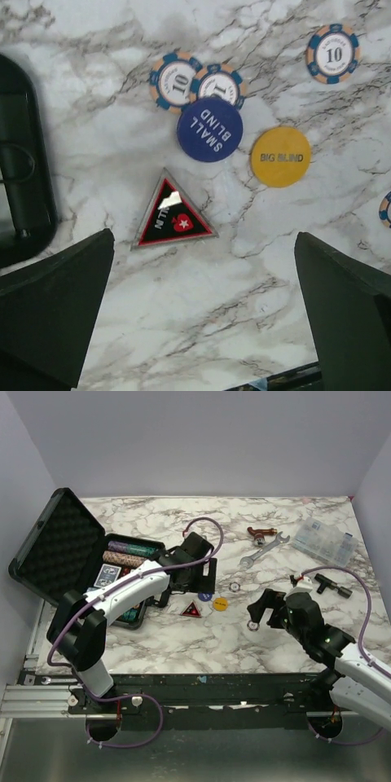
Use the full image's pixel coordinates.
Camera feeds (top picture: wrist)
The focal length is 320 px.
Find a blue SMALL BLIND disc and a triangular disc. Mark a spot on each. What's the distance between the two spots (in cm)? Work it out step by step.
Blue SMALL BLIND disc: pixel (208, 130), depth ≈ 22.6 cm
Triangular disc: pixel (172, 216), depth ≈ 24.5 cm
Gap across the image ≈ 6.8 cm
Depth gap = 24.5 − 22.6 = 1.9 cm
Total distance = √(gap across the image² + depth gap²) = √(6.8² + 1.9²) = 7.1 cm
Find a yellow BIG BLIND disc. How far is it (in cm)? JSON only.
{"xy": [281, 156], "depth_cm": 24.6}
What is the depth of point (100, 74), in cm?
21.1
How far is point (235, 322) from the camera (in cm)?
29.8
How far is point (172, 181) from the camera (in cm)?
23.7
